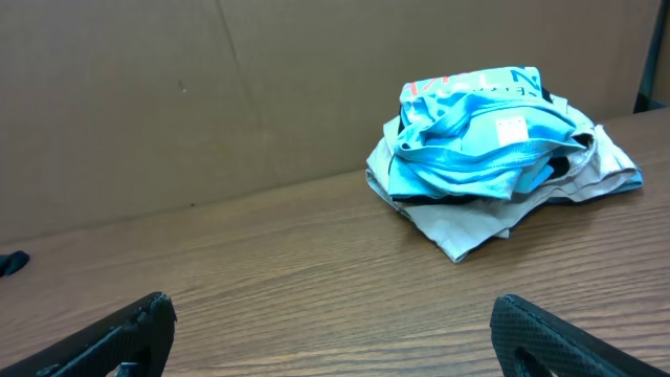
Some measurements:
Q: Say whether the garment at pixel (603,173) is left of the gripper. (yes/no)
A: no
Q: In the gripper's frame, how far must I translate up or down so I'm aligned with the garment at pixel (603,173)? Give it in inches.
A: down 2.7
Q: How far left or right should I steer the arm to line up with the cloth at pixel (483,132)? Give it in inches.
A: right 5.8
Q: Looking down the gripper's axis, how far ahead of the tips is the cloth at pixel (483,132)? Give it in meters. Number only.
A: 0.254
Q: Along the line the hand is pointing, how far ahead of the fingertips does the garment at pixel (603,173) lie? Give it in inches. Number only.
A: 10.6
